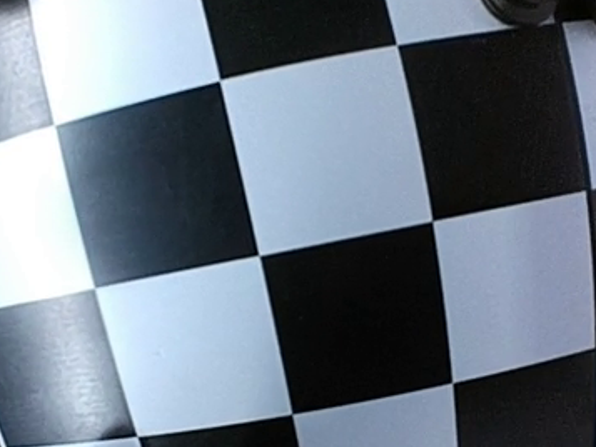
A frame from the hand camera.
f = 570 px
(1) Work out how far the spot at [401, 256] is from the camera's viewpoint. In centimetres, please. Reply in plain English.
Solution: The camera is separated from the spot at [401, 256] by 10 centimetres.
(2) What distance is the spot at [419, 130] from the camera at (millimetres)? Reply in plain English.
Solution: Relative to the camera, the spot at [419, 130] sits at a depth of 98 millimetres.
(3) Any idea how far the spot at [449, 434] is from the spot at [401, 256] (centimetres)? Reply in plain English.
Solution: The vector from the spot at [449, 434] to the spot at [401, 256] has a length of 4 centimetres.
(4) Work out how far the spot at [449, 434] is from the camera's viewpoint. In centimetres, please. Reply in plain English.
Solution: The range from the camera to the spot at [449, 434] is 11 centimetres.
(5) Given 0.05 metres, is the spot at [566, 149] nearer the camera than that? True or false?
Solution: false
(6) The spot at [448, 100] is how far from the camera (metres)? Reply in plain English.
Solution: The camera is separated from the spot at [448, 100] by 0.10 metres.
